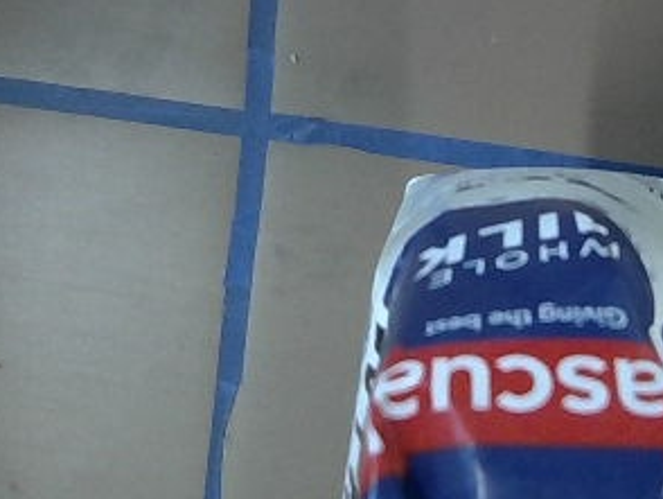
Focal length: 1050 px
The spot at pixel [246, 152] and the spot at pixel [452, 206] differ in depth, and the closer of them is the spot at pixel [452, 206].
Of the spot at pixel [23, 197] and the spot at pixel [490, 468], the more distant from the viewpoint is the spot at pixel [23, 197].
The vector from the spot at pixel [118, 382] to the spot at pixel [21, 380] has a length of 39 mm.
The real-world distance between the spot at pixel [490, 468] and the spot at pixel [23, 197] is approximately 315 mm.
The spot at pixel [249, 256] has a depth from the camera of 405 mm.
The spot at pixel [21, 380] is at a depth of 433 mm.
